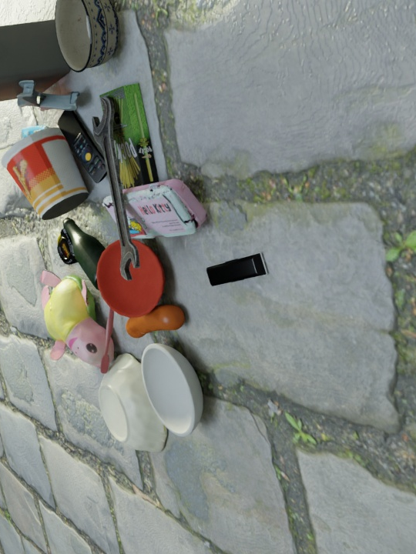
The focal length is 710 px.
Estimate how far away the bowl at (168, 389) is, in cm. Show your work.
Opposite edges: (154, 343), (190, 433)
Real span ≈ 15.1 cm
Span in pixels = √((190 - 154)² + (433 - 343)²) = 97 px
Depth = focal length · real span / span in pixels = 710 · 15.1 / 97 = 110.5 cm
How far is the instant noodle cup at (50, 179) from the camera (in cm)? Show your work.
Opposite edges: (25, 136), (75, 208)
Real span ≈ 15.3 cm
Span in pixels = √((75 - 25)² + (208 - 136)²) = 88 px
Depth = focal length · real span / span in pixels = 710 · 15.3 / 88 = 123.4 cm
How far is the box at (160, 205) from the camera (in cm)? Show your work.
Opposite edges: (111, 217), (197, 199)
Real span ≈ 12.4 cm
Span in pixels = √((197 - 111)² + (217 - 199)²) = 88 px
Depth = focal length · real span / span in pixels = 710 · 12.4 / 88 = 100.0 cm
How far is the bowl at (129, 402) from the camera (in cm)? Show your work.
Opposite edges: (119, 355), (157, 452)
Real span ≈ 18.9 cm
Span in pixels = √((157 - 119)² + (452 - 355)²) = 104 px
Depth = focal length · real span / span in pixels = 710 · 18.9 / 104 = 129.0 cm
